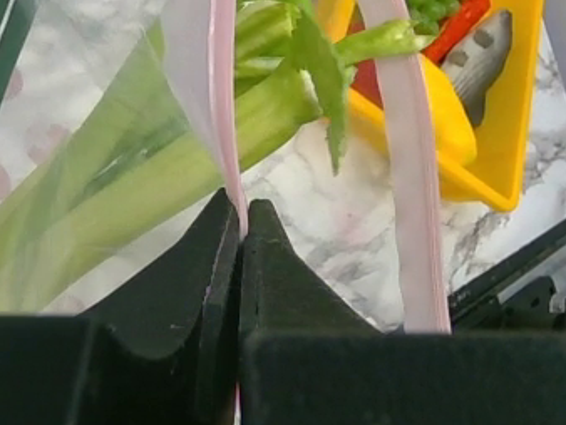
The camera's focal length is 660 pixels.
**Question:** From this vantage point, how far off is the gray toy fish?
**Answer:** 0.639 meters

